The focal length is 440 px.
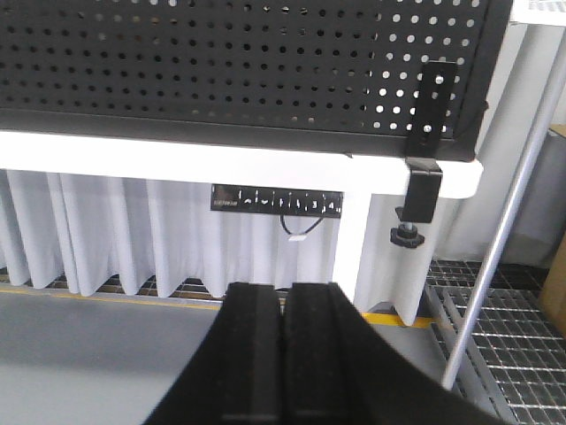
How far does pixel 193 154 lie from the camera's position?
440 millimetres

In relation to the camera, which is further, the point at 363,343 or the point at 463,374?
the point at 463,374

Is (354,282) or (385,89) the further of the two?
(354,282)

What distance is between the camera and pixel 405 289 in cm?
138.8

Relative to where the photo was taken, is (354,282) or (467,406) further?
(354,282)

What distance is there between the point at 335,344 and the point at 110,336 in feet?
4.511

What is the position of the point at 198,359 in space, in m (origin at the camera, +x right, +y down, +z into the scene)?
(-0.015, 0.030, 0.082)

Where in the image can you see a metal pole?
[504, 239]

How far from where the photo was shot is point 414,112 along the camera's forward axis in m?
0.425

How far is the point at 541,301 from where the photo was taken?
1.249m

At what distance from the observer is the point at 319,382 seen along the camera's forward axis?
7.4 cm

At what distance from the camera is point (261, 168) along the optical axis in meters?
0.436

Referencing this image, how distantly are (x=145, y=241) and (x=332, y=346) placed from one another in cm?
137.8

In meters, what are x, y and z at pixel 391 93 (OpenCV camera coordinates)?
(0.104, -0.100, 0.418)

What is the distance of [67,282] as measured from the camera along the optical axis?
1.400 metres

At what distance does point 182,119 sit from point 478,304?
0.694 m

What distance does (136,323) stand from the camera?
53.23 inches

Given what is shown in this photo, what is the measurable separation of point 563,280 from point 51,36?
1.265 meters
